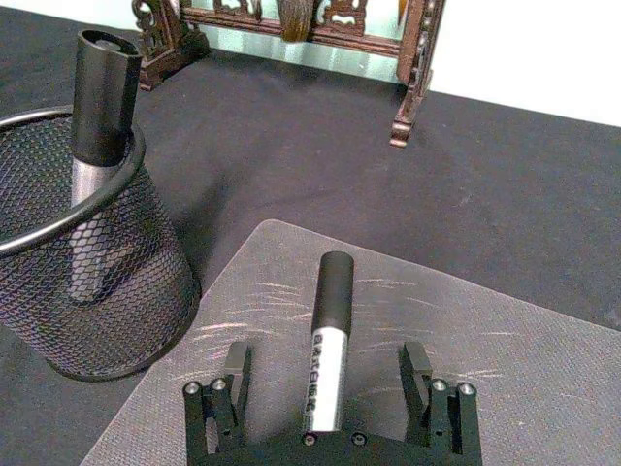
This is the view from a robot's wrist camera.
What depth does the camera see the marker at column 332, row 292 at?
Somewhere near 0.190m.
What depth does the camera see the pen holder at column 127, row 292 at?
Somewhere near 0.154m.
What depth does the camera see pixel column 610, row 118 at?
Somewhere near 0.318m.
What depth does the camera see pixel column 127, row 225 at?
Somewhere near 0.142m.
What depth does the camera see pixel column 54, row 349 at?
Somewhere near 0.160m.
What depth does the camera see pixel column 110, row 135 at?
Somewhere near 0.140m.
